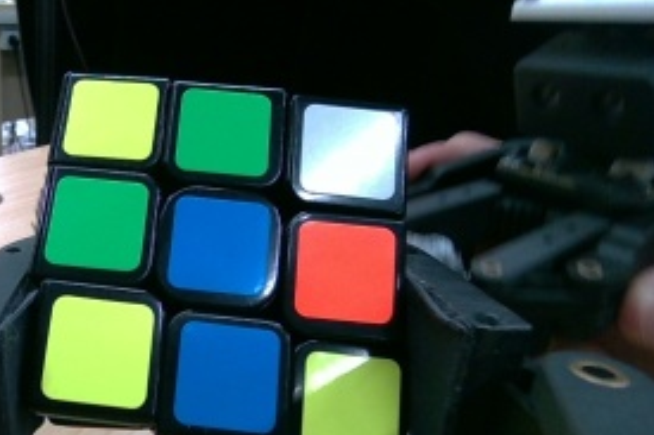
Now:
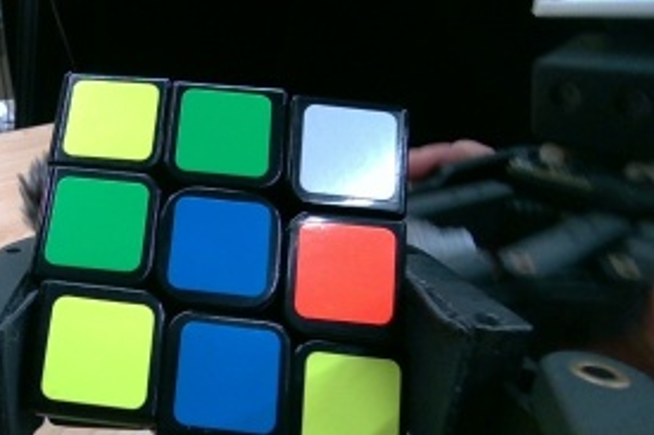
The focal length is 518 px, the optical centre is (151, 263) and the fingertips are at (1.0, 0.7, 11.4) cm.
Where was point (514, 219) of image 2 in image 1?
[503, 219]
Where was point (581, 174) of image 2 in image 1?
[565, 173]
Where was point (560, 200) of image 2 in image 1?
[548, 199]
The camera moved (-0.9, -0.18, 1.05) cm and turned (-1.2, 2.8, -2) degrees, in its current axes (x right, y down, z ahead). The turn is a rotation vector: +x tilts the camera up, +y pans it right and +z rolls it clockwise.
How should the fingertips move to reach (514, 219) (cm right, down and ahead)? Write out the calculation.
In image 1: (503, 219)
Lens distortion: small
Without the rotation = (503, 219) rotated by (1.2, -2.8, 2) degrees = (469, 221)
Shift in x = 469 - 514 = -45 px
Pixels from centre = 469 - 151 = 318 px
Depth = (focal length * move right - pixels from centre * move ahead) / shift = (518 * (-0.9) - 318 * 1.05) / (-45) = (-466.2 - 333.9) / (-45) = -800.1 / (-45) = 17.8 cm
Right of the camera = (x - centre x) * depth / focal length = (514 - 151) * 17.8 / 518 = 12.5 cm
Down from the camera = (y - centre y) * depth / focal length = (219 - 263) * 17.8 / 518 = -1.5 cm
From the fingertips = (right, down, depth) - fingertips = (12.5, -1.5, 17.8) - (1.0, 0.7, 11.4) = (11.5, -2.2, 6.4) cm
Between the fingers? no
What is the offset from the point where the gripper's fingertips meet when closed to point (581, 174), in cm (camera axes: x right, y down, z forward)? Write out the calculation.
In image 1: (565, 173)
Lens distortion: small
Without the rotation = (565, 173) rotated by (1.2, -2.8, 2) degrees = (529, 179)
Shift in x = 529 - 581 = -52 px
Pixels from centre = 529 - 151 = 378 px
Depth = (focal length * move right - pixels from centre * move ahead) / shift = (518 * (-0.9) - 378 * 1.05) / (-52) = (-466.2 - 396.9) / (-52) = -863.1 / (-52) = 16.6 cm
Right of the camera = (x - centre x) * depth / focal length = (581 - 151) * 16.6 / 518 = 13.8 cm
Down from the camera = (y - centre y) * depth / focal length = (174 - 263) * 16.6 / 518 = -2.9 cm
From the fingertips = (right, down, depth) - fingertips = (13.8, -2.9, 16.6) - (1.0, 0.7, 11.4) = (12.8, -3.6, 5.2) cm
Between the fingers? no
